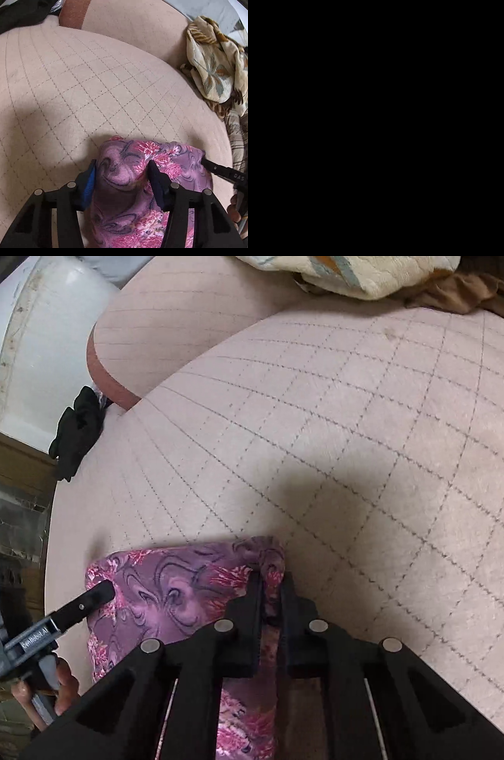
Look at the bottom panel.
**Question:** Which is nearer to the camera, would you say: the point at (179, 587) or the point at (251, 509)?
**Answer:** the point at (179, 587)

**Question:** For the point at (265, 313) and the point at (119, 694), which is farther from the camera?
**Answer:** the point at (265, 313)

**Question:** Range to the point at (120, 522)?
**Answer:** 253 millimetres

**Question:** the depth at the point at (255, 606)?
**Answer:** 85 millimetres

